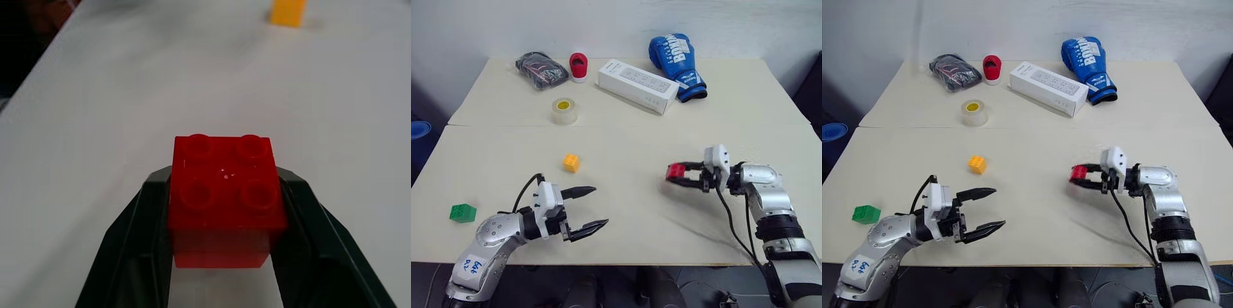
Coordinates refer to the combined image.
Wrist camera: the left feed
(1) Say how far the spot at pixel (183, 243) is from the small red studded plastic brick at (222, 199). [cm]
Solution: Approx. 1.7 centimetres
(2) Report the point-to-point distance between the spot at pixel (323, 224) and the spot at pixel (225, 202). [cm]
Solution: Approx. 2.4 centimetres
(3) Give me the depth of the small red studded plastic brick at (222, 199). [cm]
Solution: Approx. 6.9 centimetres
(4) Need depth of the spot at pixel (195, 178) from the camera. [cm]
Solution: Approx. 7.0 centimetres
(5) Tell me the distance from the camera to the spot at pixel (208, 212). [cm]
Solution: Approx. 6.7 centimetres
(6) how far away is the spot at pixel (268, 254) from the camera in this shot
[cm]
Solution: Approx. 7.9 centimetres
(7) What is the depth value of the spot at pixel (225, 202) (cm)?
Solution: Approx. 6.9 centimetres
